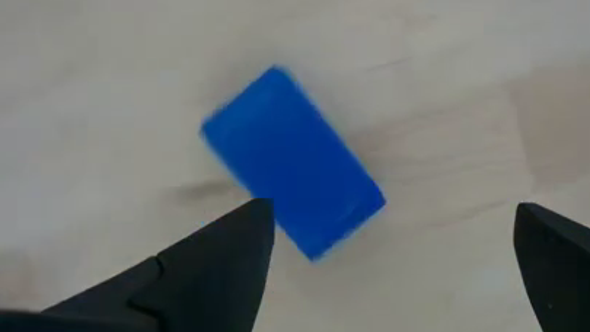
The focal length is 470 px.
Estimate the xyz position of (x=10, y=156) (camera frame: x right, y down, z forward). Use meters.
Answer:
(-0.101, -0.004, 0.181)

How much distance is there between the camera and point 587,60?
17.7 centimetres

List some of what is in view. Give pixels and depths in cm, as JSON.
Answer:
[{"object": "blue block", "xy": [293, 160], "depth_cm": 16.6}]

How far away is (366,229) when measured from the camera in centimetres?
18.5

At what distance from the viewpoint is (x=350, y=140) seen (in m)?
0.18

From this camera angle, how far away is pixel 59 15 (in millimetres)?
175

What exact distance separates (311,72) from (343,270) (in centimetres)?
7.8

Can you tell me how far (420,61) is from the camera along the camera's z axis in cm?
17.7

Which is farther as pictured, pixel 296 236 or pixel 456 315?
pixel 456 315

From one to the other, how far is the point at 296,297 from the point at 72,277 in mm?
84

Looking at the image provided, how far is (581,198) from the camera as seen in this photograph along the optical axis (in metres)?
0.18

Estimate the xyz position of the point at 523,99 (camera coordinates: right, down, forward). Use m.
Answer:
(0.092, -0.026, 0.179)

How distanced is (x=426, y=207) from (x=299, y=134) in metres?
0.06

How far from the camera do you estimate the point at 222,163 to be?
182mm

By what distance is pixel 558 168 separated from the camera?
0.18 metres

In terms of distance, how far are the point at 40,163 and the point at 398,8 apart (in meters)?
0.14
